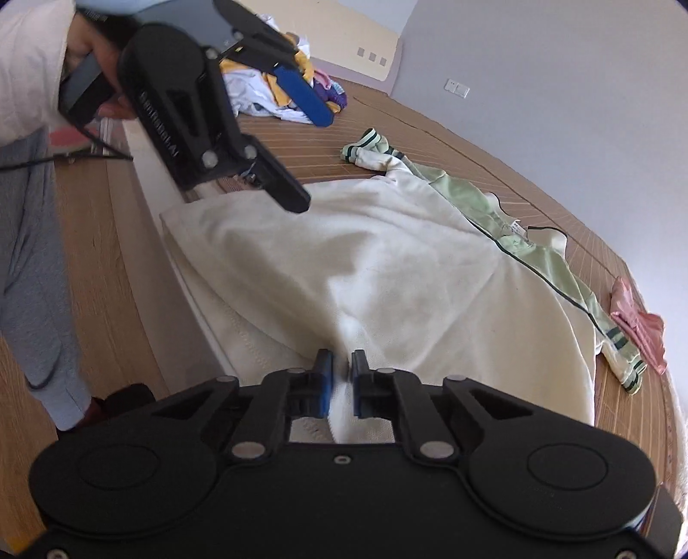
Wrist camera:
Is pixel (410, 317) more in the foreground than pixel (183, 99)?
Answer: no
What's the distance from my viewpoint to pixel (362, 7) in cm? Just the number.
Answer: 151.3
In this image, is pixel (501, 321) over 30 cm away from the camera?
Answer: no
